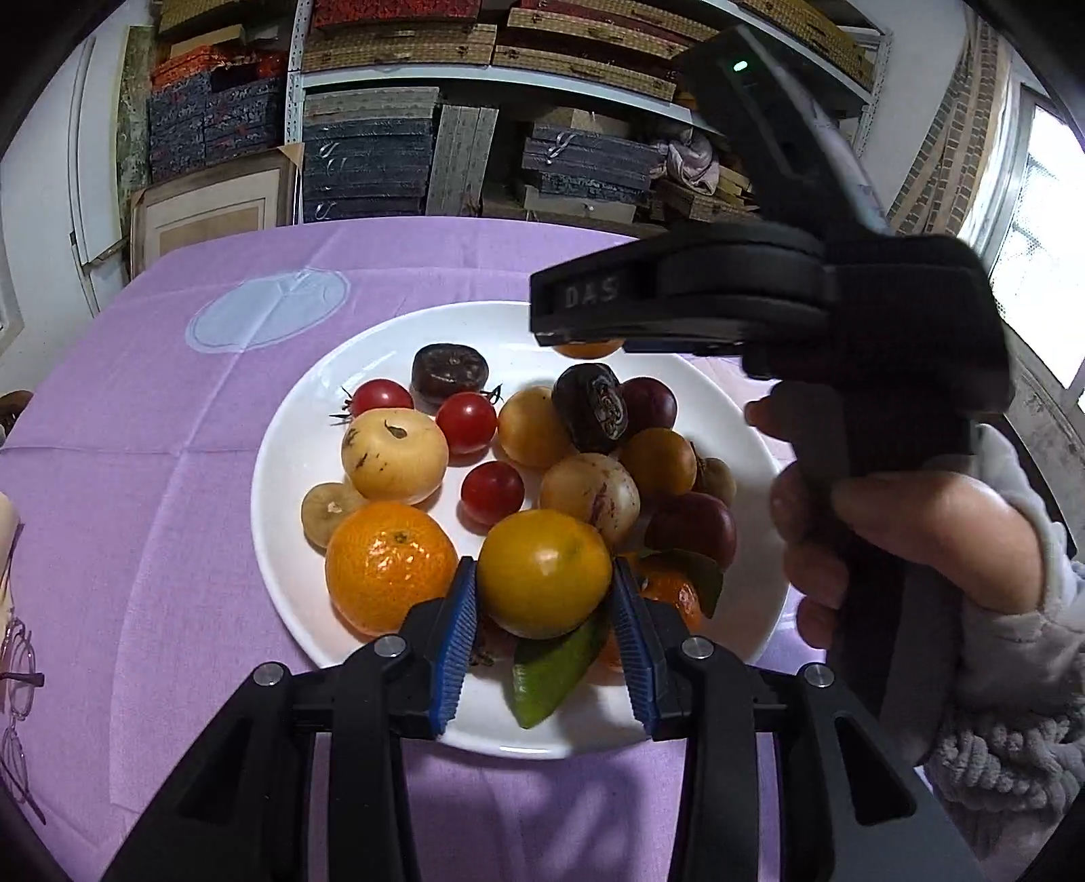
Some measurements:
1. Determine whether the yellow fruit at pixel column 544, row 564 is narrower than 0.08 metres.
Yes.
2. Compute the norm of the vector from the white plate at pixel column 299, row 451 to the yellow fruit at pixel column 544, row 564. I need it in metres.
Somewhere around 0.135 metres.
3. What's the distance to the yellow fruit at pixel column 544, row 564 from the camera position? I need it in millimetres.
That's 105 millimetres.
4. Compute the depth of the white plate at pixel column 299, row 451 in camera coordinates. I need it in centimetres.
Roughly 17.0 centimetres.
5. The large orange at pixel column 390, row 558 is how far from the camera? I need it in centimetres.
Estimated at 12.2 centimetres.
